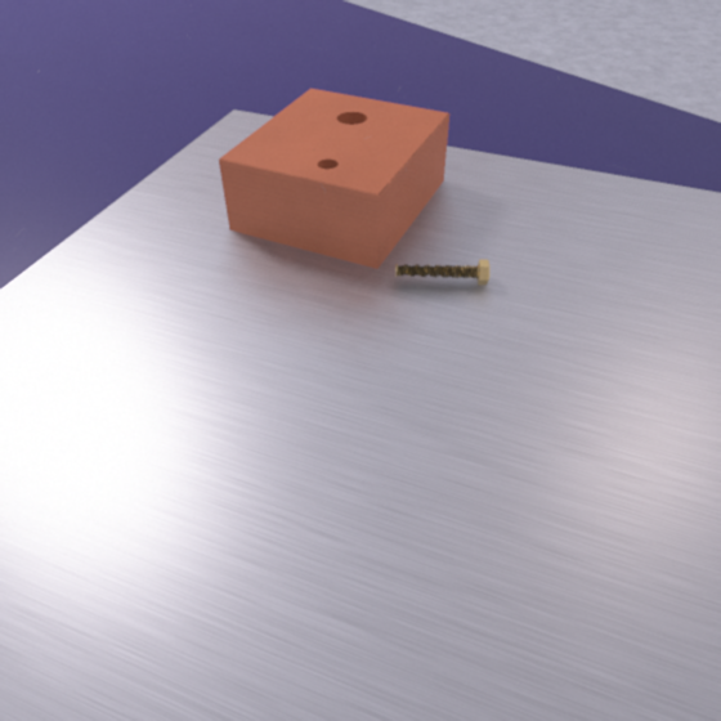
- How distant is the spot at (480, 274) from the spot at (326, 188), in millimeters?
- 74 millimetres
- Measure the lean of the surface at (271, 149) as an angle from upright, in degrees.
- 90 deg
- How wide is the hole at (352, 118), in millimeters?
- 15 millimetres
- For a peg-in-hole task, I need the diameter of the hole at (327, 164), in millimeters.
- 9 millimetres
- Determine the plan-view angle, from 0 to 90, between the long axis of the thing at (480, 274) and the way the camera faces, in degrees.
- 87 deg
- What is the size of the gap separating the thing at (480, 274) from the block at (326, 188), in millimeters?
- 9 millimetres
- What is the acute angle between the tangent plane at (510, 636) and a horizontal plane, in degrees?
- 0 deg
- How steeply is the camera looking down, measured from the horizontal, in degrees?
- 43 deg
